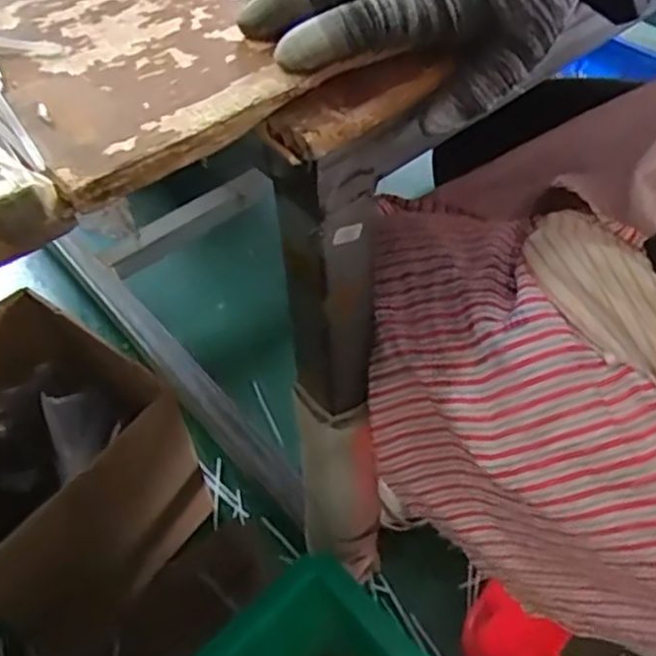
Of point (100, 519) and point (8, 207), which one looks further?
point (100, 519)

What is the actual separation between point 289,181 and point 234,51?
0.252 ft

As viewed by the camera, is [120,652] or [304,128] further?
[120,652]

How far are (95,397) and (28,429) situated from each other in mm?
78

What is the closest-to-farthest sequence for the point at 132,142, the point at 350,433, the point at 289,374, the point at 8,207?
the point at 8,207, the point at 132,142, the point at 350,433, the point at 289,374

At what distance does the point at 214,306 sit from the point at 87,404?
1.383 ft

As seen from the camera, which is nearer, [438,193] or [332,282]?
[332,282]

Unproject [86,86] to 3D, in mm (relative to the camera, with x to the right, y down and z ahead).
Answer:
(-102, -102, 293)

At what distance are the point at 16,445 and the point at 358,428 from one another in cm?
46.4

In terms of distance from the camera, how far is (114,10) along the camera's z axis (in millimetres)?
331

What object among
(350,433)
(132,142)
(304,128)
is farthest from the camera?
(350,433)

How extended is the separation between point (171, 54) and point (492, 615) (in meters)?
0.738

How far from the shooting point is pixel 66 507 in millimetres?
666

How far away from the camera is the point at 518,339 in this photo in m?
0.369

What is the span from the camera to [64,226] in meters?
0.260

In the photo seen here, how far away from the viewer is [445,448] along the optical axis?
0.432 m

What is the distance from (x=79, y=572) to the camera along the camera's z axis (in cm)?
74.6

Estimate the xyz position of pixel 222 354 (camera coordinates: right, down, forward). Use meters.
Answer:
(-0.172, 0.041, 1.146)

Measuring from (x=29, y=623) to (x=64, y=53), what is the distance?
63.1 centimetres

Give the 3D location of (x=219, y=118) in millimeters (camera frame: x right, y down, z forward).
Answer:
(-44, -84, 276)

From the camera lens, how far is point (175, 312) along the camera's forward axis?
1138 mm

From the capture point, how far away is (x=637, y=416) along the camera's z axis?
34.8 centimetres

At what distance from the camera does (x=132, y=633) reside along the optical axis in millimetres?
711
